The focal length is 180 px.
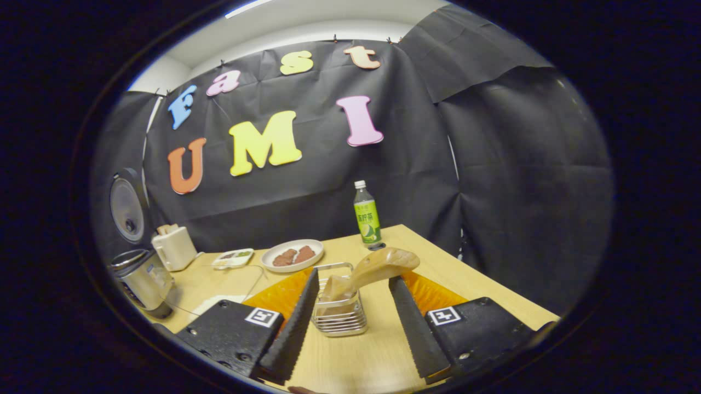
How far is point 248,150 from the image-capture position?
69.8cm

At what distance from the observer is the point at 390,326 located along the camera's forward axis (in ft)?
0.636

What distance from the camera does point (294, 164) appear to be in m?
0.726

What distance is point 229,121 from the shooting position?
66.0 centimetres

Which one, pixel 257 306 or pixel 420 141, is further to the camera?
pixel 420 141

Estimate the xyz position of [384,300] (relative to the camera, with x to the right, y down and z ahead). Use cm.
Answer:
(6.0, 20.5, 26.7)

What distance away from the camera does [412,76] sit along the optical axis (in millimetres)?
732

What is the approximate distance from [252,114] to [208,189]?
0.489 metres

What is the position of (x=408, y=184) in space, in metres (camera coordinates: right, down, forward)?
(0.270, -0.093, 0.790)

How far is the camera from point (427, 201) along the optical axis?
0.802m

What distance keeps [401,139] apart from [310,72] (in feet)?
2.261

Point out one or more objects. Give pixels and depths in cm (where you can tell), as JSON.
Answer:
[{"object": "wooden spoon", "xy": [380, 264], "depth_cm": 12.1}, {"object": "white box", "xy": [175, 247]}, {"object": "cooker", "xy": [139, 278]}, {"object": "small divided dish", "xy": [233, 257], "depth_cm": 51.3}, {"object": "wire chopstick holder", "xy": [339, 314]}, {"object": "green bottle", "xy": [367, 215], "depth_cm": 49.2}]

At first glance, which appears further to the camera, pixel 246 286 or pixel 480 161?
pixel 480 161

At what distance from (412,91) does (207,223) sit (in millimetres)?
1357

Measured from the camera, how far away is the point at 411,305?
0.082 metres

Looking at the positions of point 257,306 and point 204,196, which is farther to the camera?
point 204,196

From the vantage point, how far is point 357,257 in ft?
1.537

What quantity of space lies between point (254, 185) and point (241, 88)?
688mm
